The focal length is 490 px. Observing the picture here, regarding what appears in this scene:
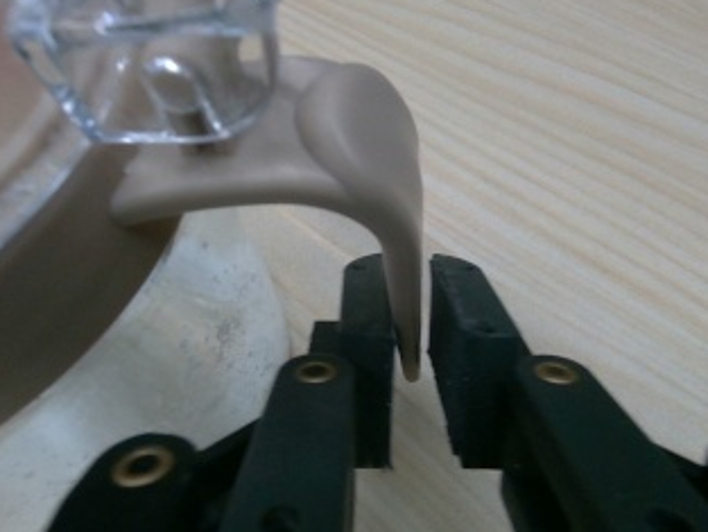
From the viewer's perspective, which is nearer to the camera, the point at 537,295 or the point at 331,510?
the point at 331,510

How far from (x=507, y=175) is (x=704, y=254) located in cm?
5.9

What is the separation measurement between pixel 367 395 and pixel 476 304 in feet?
0.079

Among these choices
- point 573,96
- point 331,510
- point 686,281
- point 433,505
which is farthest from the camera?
point 573,96

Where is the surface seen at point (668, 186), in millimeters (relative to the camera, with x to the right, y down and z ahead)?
(97, -24, 148)

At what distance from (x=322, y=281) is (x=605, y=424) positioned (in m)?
0.089

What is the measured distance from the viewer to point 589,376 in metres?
0.069

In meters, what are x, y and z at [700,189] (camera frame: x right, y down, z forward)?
(0.106, -0.024, 0.147)

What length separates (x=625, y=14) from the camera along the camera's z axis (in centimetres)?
18.9

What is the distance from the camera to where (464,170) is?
0.155 m

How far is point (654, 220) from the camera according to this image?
0.467ft

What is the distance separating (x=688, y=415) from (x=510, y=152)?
0.089 metres

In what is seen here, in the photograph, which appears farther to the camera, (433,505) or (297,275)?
(297,275)

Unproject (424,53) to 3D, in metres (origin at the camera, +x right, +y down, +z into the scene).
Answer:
(0.027, -0.080, 0.184)

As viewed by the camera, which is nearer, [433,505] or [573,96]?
[433,505]

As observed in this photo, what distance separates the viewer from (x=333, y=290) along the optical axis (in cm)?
13.7

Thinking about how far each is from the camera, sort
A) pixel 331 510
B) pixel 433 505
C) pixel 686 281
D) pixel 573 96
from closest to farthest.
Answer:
pixel 331 510 < pixel 433 505 < pixel 686 281 < pixel 573 96

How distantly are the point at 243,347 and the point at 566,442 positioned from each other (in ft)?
0.297

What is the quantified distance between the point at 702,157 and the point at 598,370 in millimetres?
85

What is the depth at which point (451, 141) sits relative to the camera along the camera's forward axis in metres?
0.162

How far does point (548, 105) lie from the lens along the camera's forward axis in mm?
167

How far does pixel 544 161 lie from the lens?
0.510ft

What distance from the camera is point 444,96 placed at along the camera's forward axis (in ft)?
0.564
